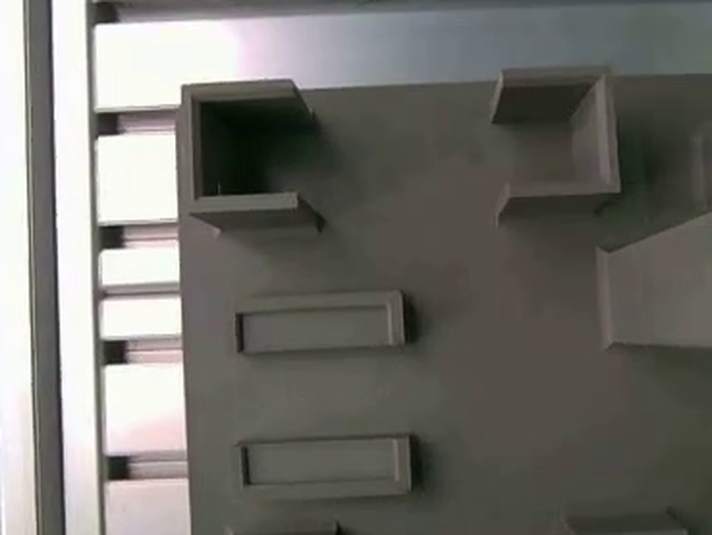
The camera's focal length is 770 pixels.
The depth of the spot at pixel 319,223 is 261mm.
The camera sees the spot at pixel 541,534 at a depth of 246mm.
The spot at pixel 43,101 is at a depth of 280mm.
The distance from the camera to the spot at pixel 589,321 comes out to 250mm.
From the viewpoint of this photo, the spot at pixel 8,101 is 279mm away.
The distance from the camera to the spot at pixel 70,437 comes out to 269mm.
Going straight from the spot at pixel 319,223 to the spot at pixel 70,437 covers 112mm.
